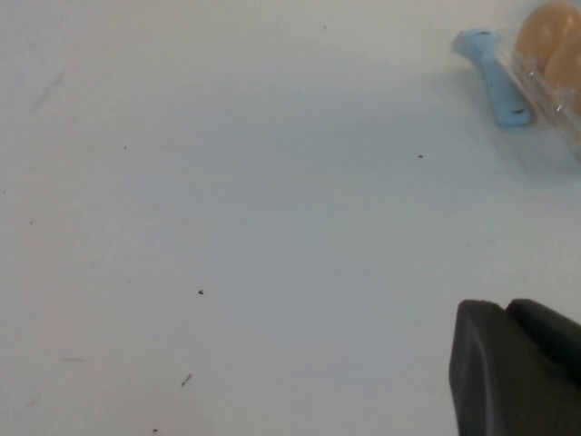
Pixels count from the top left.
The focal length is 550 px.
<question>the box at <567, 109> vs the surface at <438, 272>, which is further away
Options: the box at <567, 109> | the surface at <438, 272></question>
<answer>the box at <567, 109></answer>
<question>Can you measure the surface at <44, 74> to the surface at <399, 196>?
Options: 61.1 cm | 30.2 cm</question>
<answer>30.2 cm</answer>
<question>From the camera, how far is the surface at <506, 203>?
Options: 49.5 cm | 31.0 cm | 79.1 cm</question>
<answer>31.0 cm</answer>
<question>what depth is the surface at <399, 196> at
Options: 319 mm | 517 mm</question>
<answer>319 mm</answer>
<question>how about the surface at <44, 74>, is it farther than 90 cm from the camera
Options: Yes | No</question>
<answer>No</answer>
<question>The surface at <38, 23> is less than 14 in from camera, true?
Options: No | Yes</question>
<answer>No</answer>
